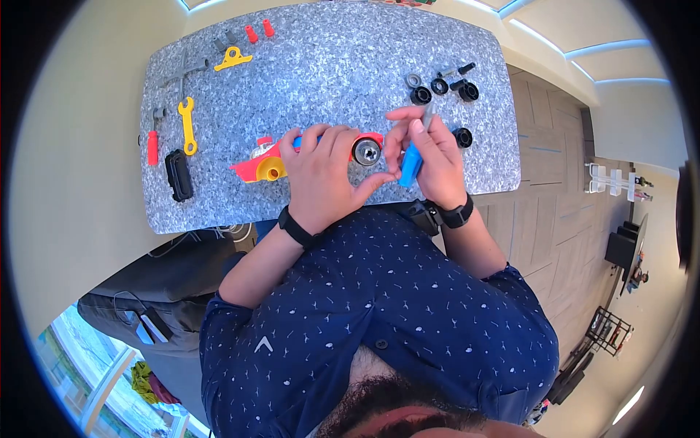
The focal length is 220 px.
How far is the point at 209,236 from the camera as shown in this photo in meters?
1.08

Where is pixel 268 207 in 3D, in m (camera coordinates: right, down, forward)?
(-0.169, -0.020, 0.425)

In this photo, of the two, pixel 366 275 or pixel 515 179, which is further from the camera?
pixel 515 179

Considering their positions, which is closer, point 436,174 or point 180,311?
point 436,174

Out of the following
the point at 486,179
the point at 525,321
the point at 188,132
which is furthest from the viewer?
the point at 486,179

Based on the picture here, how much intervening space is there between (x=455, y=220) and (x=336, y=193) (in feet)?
0.56

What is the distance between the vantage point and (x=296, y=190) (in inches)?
11.78

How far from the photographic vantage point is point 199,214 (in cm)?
40.2

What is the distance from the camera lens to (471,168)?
471mm

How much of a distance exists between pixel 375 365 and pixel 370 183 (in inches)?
9.05

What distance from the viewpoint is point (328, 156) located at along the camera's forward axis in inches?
11.08

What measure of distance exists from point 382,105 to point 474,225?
29.1cm

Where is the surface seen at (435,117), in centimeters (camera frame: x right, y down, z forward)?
(10.3, -12.4, 24.7)

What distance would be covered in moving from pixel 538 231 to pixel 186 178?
212.3 cm

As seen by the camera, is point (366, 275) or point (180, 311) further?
point (180, 311)

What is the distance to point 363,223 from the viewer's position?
14.57 inches

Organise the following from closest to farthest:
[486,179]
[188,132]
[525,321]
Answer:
[525,321] → [188,132] → [486,179]

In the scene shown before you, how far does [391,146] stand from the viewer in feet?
0.92

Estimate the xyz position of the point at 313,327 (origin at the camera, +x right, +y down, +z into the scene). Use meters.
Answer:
(-0.039, 0.111, 0.203)

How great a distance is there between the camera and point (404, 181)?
1.044 feet

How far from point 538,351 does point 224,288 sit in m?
0.46

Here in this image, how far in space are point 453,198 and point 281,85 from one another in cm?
37.9

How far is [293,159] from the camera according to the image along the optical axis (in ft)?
0.96
